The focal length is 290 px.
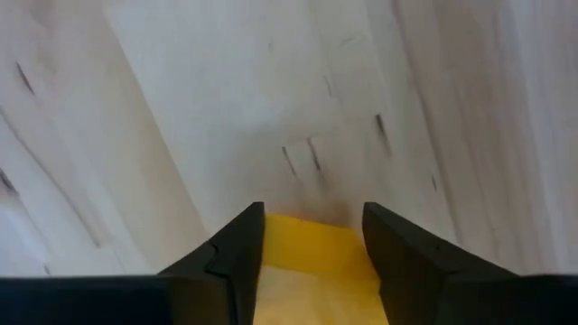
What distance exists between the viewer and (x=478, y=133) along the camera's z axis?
101 mm

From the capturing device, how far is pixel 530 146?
0.101 m

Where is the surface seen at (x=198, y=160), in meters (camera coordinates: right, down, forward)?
(-0.036, -0.002, 0.113)

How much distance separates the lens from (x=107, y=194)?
0.394ft

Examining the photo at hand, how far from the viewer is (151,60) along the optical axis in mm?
104

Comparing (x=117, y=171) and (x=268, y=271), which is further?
(x=117, y=171)

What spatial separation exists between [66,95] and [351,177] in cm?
11.3

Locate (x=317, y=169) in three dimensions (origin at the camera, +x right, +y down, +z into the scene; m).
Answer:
(0.010, 0.001, 0.109)

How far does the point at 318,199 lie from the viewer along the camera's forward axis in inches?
4.43

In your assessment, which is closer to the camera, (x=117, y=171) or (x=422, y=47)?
(x=422, y=47)

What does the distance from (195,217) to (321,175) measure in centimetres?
5.4

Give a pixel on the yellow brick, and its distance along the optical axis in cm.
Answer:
(312, 262), 9.2 cm

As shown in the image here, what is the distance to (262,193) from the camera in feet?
0.374

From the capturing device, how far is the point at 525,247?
0.363ft

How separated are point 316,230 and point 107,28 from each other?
103mm

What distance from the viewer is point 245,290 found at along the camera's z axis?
2.94 inches

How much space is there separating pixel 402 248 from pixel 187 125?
3.30 inches
